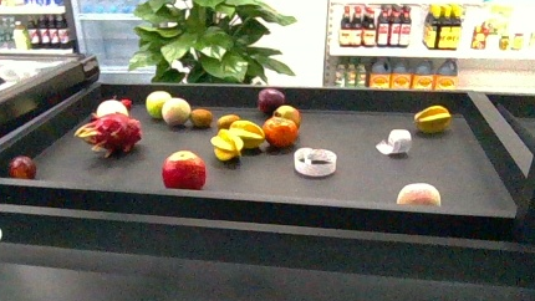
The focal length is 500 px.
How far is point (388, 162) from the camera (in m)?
1.21
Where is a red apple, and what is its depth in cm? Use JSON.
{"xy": [183, 167], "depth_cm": 106.0}
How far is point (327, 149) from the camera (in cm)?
128.3
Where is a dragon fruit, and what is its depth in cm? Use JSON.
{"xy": [113, 132], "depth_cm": 124.0}
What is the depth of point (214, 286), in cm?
80.6
